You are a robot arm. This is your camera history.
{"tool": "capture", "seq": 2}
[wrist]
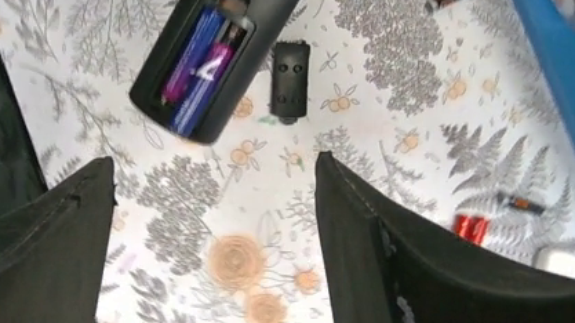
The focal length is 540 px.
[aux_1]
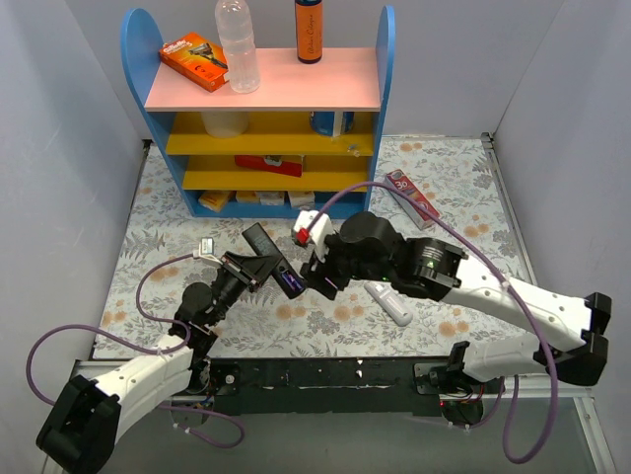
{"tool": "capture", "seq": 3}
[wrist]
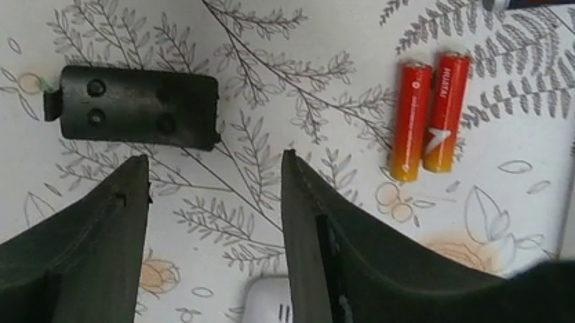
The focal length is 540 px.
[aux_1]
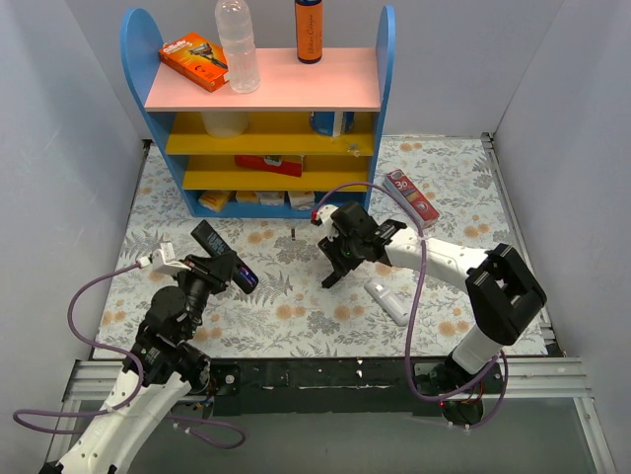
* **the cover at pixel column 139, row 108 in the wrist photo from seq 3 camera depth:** 19.1 centimeters.
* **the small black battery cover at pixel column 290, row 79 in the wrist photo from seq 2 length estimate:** 6.2 centimeters.
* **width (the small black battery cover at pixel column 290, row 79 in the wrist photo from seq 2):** 2.7 centimeters.
